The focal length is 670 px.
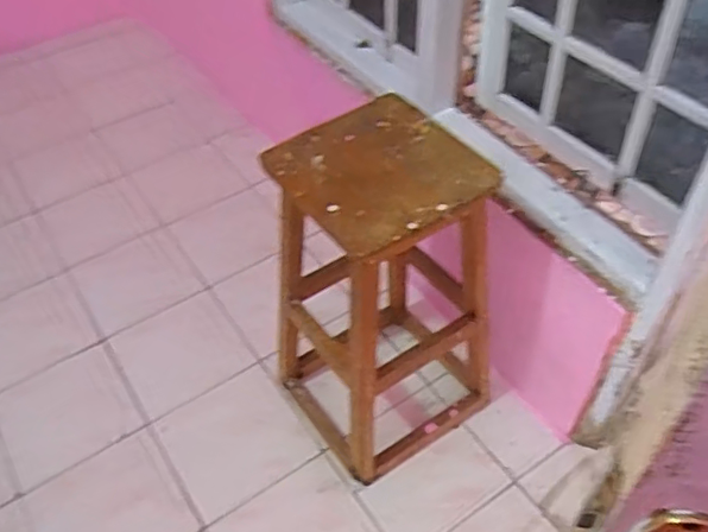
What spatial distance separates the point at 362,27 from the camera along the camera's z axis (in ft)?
5.522

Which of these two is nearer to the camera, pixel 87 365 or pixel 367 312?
pixel 367 312

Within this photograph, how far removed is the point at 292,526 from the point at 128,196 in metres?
1.053

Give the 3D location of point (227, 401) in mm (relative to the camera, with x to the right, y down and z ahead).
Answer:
(-299, 322, 1588)

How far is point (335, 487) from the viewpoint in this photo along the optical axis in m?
1.527

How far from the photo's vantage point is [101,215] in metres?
1.958

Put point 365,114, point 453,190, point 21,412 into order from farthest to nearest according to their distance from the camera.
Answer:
point 21,412 → point 365,114 → point 453,190

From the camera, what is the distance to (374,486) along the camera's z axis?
1451mm

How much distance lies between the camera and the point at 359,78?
1.686m

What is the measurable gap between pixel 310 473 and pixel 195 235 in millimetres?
799

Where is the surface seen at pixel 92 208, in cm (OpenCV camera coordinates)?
(-77.1, -17.0, 197.8)

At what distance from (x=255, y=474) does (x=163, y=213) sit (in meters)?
1.019

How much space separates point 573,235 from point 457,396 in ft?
1.795

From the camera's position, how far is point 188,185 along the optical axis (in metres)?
2.193

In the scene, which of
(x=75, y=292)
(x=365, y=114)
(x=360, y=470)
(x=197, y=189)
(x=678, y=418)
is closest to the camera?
(x=678, y=418)

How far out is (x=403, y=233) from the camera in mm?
984

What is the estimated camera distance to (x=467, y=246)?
118.2 cm

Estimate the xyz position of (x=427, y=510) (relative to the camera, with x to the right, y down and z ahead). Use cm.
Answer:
(15.5, 51.9, 142.9)

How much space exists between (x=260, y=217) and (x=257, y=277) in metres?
0.298

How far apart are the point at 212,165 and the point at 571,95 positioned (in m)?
1.153

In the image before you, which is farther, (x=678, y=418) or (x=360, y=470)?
(x=360, y=470)

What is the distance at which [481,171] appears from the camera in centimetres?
106.3

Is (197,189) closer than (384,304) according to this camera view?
No
